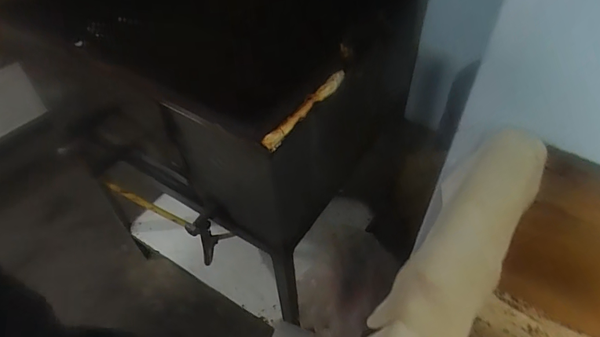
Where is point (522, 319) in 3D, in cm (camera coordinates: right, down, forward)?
(24.6, 16.8, 45.3)

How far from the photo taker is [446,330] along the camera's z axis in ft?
0.786

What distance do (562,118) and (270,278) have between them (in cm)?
95.9

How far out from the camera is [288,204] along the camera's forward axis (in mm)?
655

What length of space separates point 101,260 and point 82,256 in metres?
0.102

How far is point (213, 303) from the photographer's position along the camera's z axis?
1.187m

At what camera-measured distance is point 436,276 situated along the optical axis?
26.3 centimetres

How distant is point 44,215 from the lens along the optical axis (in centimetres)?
163.7

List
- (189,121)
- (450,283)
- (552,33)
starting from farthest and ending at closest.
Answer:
(189,121) → (552,33) → (450,283)

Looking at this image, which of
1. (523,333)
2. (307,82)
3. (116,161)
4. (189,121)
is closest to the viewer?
(523,333)

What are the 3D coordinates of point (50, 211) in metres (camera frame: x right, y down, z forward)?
(-0.993, 0.169, 1.627)

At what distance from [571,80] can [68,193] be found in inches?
64.55

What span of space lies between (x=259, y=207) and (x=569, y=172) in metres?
0.458

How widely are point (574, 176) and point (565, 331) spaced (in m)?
0.203

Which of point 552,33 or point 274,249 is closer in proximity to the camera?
point 552,33

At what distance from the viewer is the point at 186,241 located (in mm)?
1263

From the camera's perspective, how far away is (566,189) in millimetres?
346

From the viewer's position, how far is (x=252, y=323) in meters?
1.122

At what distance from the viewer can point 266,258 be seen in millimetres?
1202

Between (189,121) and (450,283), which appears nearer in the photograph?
(450,283)

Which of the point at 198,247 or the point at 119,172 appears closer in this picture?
the point at 119,172

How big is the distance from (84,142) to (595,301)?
938 millimetres

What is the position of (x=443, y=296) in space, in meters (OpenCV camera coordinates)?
(0.089, 0.079, 0.253)
